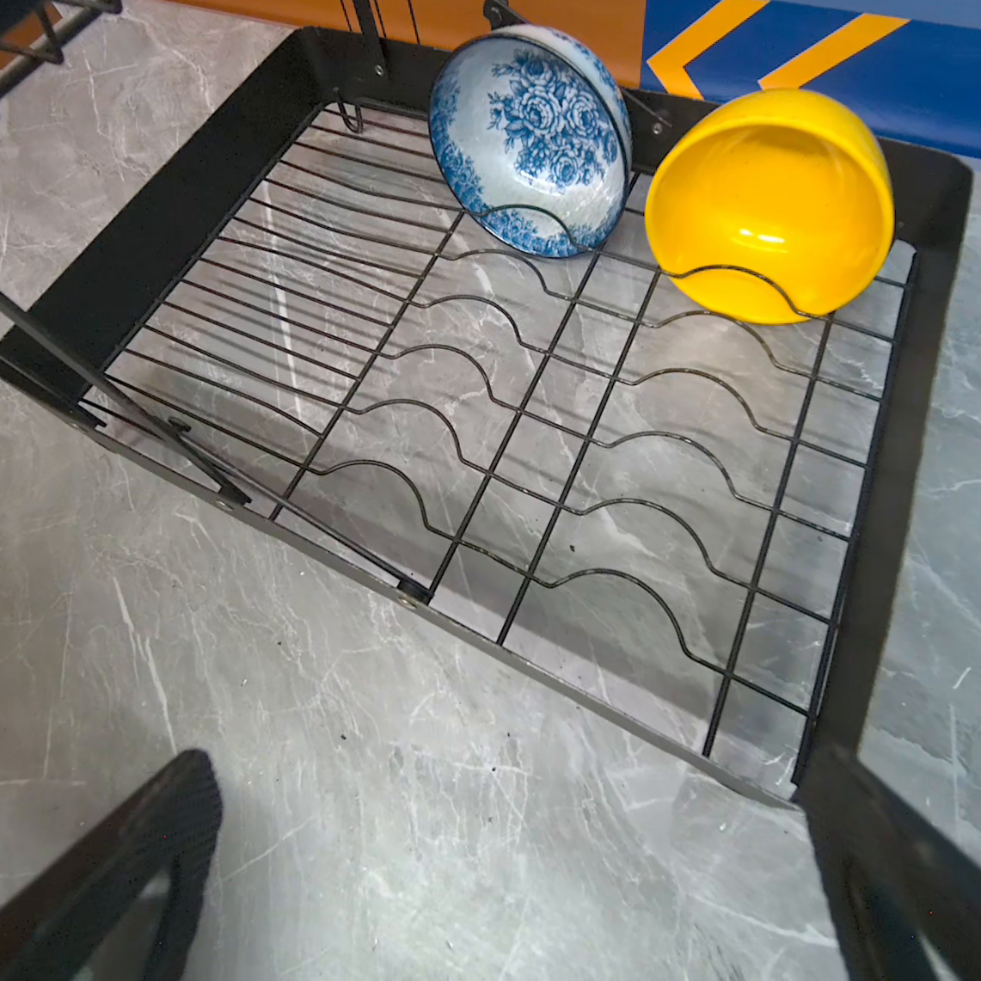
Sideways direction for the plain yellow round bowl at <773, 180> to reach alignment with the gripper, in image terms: left.
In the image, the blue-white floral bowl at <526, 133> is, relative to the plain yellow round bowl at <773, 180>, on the left.
